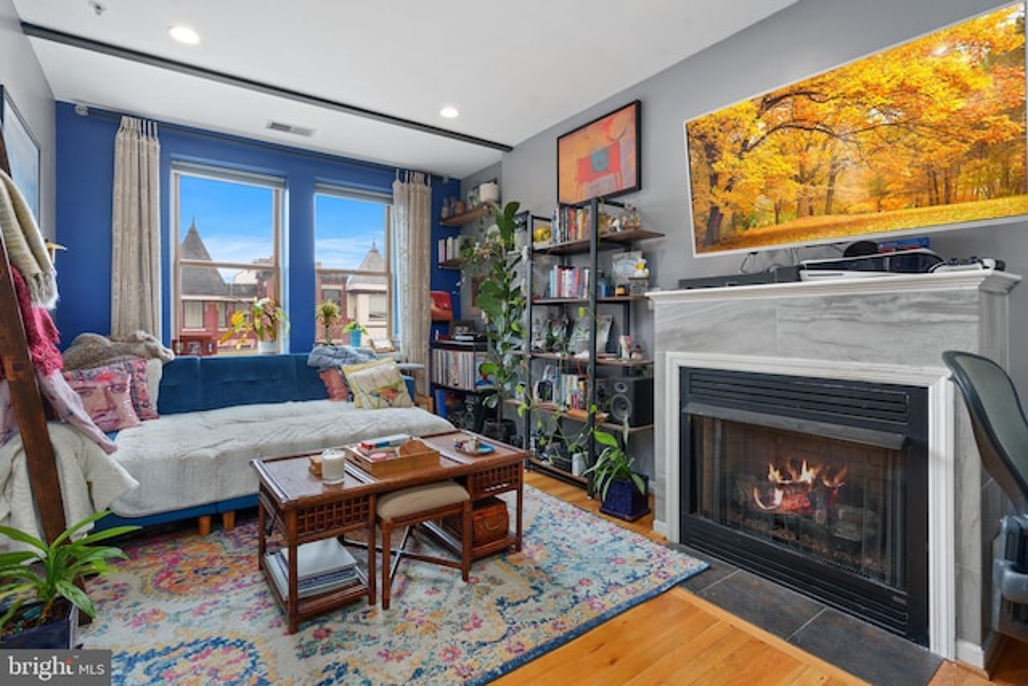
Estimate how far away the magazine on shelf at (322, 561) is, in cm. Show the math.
Opposite edges: (282, 561), (344, 547)
Actual size ≈ 26.3 cm
Size in the image = √((344 - 282)² + (561 - 547)²) = 64 px
Focal length ≈ 500 px
Distance from the camera = focal length × actual size / size in the image = 500 × 26.3 / 64 = 205.5 cm
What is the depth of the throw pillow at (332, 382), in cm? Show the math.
Opposite edges: (328, 368), (341, 401)
Actual size ≈ 28.4 cm
Size in the image = √((341 - 328)² + (401 - 368)²) = 35 px
Distance from the camera = focal length × actual size / size in the image = 500 × 28.4 / 35 = 405.7 cm
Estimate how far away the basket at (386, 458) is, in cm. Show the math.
Opposite edges: (348, 460), (439, 451)
Actual size ≈ 38.5 cm
Size in the image = √((439 - 348)² + (460 - 451)²) = 91 px
Distance from the camera = focal length × actual size / size in the image = 500 × 38.5 / 91 = 211.5 cm
